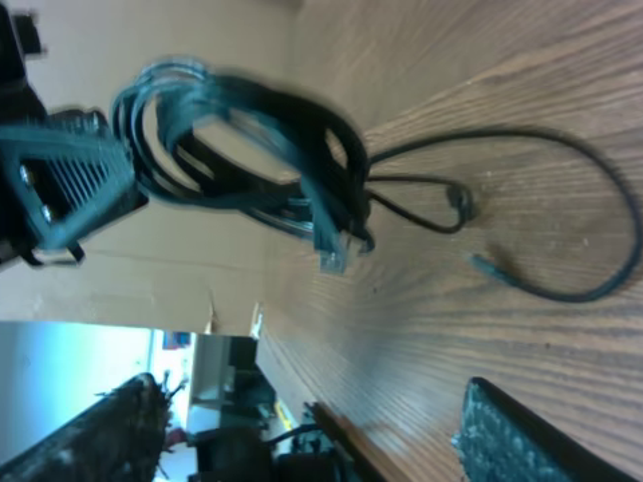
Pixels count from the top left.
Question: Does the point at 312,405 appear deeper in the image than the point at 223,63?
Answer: No.

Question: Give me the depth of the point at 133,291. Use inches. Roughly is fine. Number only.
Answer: 35

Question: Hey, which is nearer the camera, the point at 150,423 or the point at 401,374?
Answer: point at 150,423

